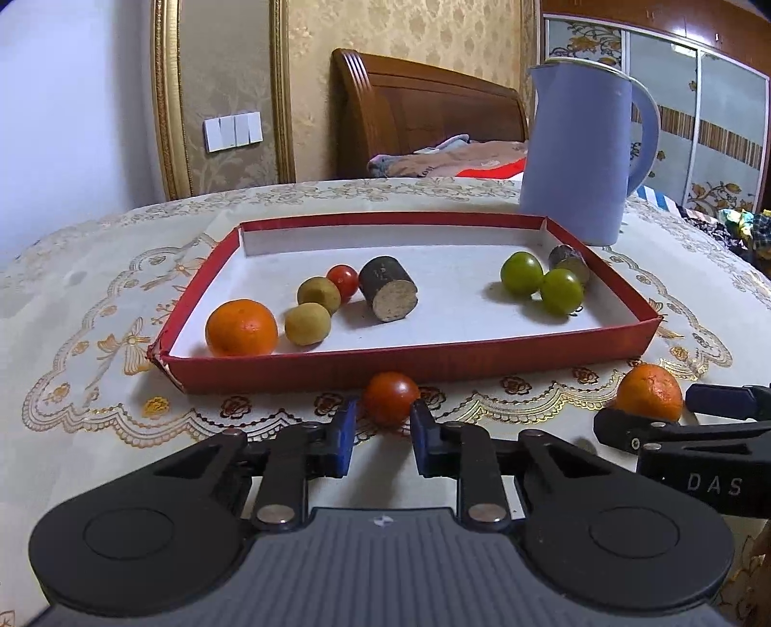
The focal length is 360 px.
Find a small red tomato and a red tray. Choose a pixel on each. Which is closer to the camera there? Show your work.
Small red tomato: pixel (391, 398), depth ≈ 15.7 cm
Red tray: pixel (434, 367), depth ≈ 18.7 cm
Compare the depths: 15.7 < 18.7
Answer: small red tomato
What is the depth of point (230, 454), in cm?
8.1
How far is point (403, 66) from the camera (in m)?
1.20
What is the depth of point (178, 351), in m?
0.19
